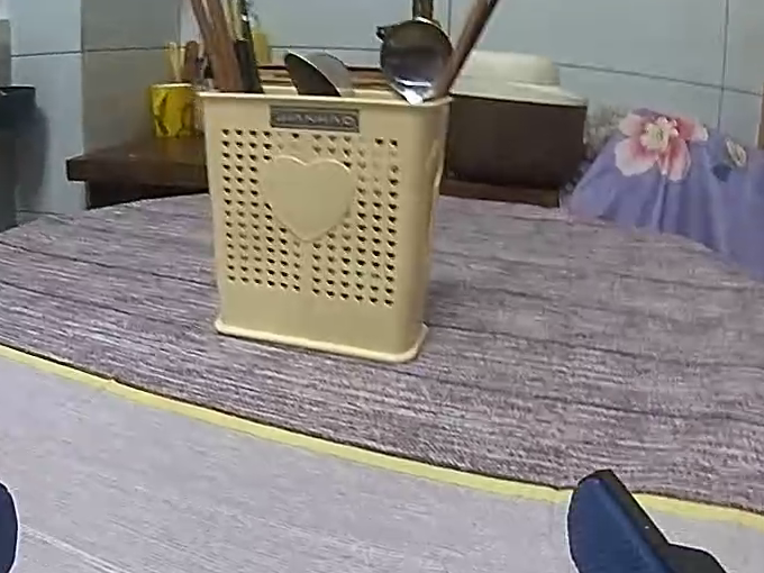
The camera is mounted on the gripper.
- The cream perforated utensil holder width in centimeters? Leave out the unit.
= 13.3
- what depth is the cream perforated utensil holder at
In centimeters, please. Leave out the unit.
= 39.1
